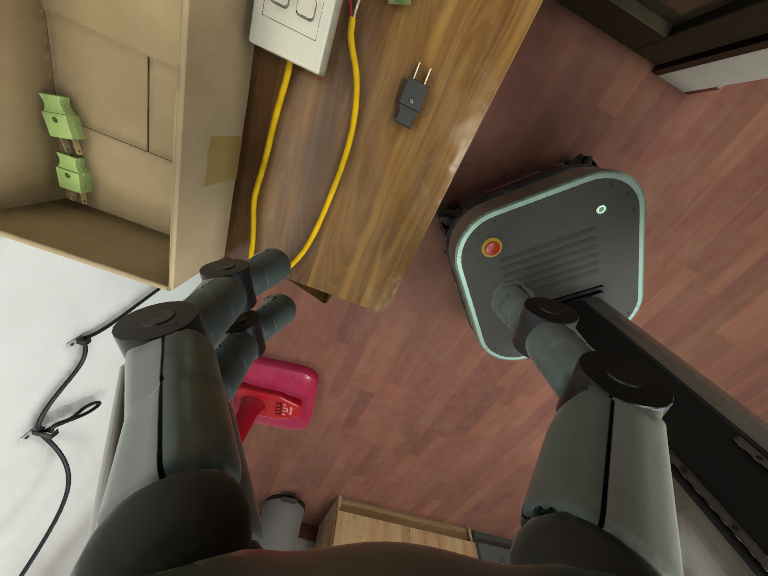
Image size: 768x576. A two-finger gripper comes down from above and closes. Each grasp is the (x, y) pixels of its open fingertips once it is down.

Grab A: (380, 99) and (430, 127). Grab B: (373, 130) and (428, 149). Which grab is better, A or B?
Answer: A

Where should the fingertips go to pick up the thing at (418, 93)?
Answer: [[390, 95], [428, 114]]

